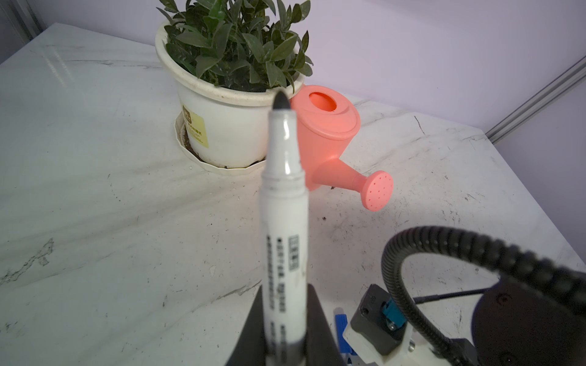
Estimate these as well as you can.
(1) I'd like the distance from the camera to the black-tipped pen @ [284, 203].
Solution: Its depth is about 5.1 cm.
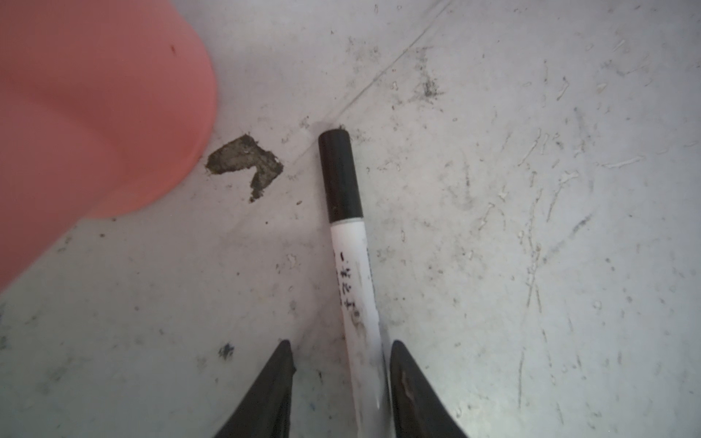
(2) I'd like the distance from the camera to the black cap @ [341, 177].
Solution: Its depth is about 9.7 cm.
